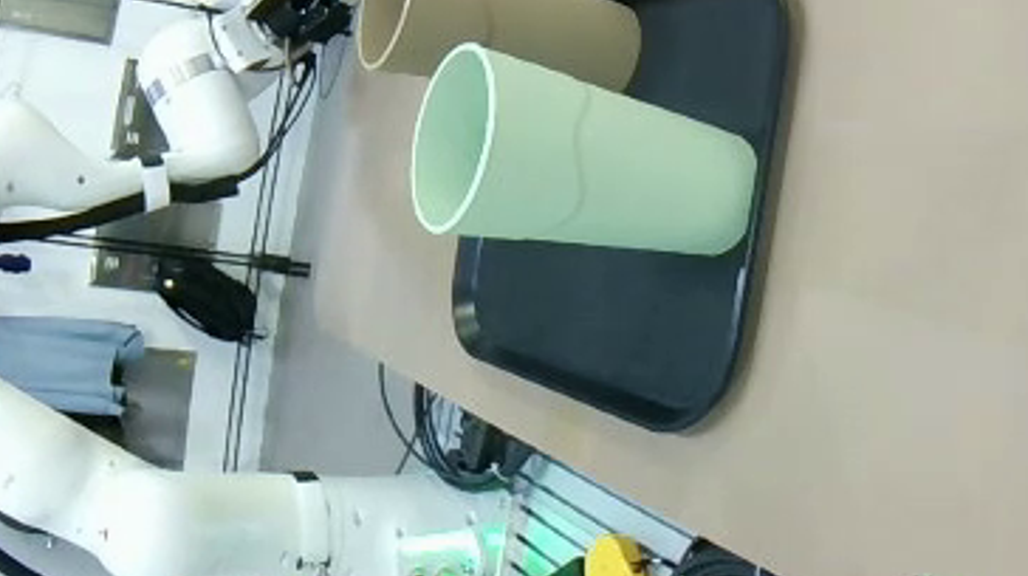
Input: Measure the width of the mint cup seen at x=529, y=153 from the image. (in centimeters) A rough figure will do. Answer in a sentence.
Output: Width-wise, the mint cup seen at x=529, y=153 comes in at 7 centimeters.
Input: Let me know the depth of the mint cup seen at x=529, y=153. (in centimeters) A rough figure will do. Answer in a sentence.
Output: In this image, the depth of the mint cup seen at x=529, y=153 is roughly 43 centimeters.
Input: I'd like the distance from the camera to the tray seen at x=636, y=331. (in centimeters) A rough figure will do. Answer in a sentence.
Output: The tray seen at x=636, y=331 lies at roughly 59 centimeters from the camera.
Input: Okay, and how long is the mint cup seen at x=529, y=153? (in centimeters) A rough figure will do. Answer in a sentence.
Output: Taking its longest dimension, the mint cup seen at x=529, y=153 measures about 17 centimeters.
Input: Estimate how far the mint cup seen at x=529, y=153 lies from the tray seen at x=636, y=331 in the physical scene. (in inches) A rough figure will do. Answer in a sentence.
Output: A straight line from the tray seen at x=636, y=331 to the mint cup seen at x=529, y=153 would be 7 inches long.
